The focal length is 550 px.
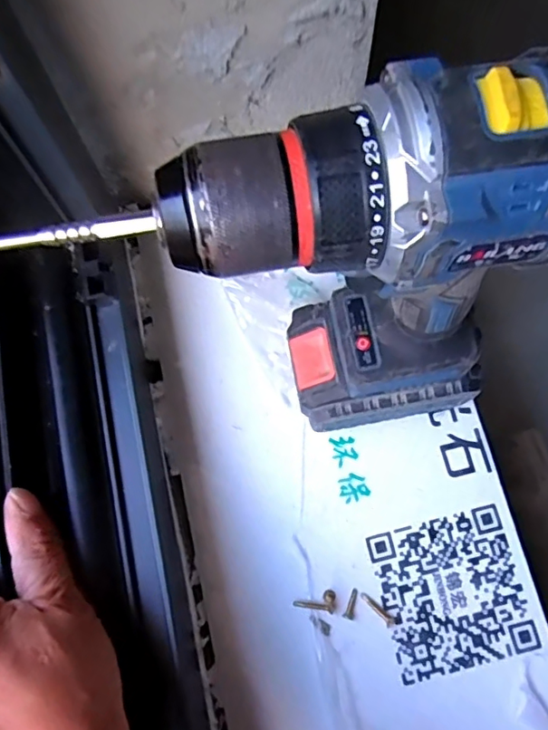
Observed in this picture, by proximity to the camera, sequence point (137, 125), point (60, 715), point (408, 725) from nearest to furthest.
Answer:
1. point (60, 715)
2. point (408, 725)
3. point (137, 125)

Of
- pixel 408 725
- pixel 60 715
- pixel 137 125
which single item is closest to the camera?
pixel 60 715

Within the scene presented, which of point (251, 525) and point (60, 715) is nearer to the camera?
point (60, 715)

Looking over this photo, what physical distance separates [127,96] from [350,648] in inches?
14.32

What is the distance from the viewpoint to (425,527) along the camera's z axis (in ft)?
1.155

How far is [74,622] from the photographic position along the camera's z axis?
9.82 inches

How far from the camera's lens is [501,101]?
0.142m

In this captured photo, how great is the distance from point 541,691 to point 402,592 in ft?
0.327

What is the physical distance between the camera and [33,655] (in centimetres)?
22.8

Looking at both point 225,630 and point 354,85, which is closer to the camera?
point 225,630

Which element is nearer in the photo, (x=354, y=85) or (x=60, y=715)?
(x=60, y=715)

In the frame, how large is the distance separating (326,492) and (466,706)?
0.510ft

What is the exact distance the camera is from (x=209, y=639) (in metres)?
0.335

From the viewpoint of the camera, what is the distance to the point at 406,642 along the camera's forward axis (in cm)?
33.0

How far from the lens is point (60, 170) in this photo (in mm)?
306

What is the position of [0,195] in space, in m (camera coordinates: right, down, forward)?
(-0.143, -0.088, 0.298)

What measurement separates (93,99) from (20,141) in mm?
70

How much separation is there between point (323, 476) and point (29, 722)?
0.212 meters

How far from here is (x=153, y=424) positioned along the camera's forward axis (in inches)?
14.88

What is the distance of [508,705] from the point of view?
31.6 centimetres

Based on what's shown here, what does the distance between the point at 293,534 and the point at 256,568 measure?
0.104 feet

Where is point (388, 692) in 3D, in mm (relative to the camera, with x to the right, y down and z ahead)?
(70, 202, 322)

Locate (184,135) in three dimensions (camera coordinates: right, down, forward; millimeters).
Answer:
(-60, -154, 380)
